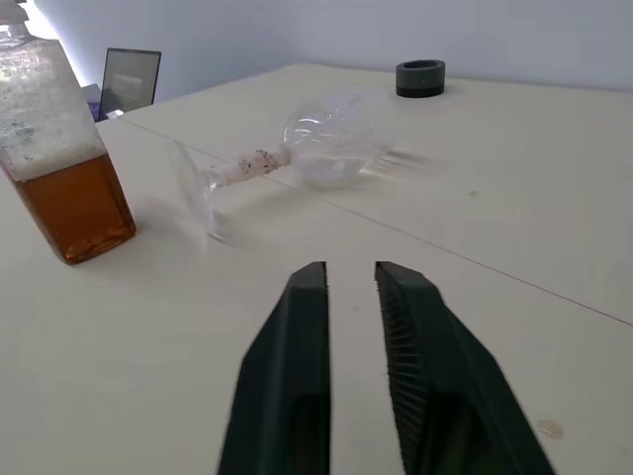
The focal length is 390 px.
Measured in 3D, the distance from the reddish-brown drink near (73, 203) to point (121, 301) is 8 cm.
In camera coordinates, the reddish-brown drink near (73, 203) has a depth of 25 cm.
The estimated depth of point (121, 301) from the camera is 23 cm.
